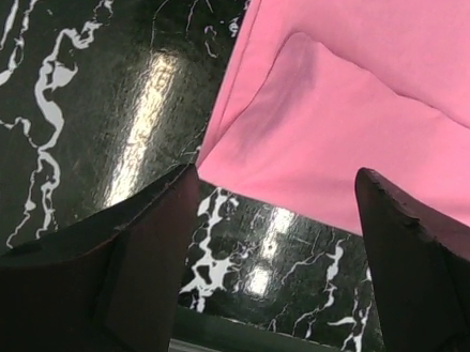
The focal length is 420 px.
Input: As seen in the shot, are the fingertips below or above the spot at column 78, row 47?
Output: below
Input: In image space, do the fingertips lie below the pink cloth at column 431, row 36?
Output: yes
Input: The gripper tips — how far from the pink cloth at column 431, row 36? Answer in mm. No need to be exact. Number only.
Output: 220
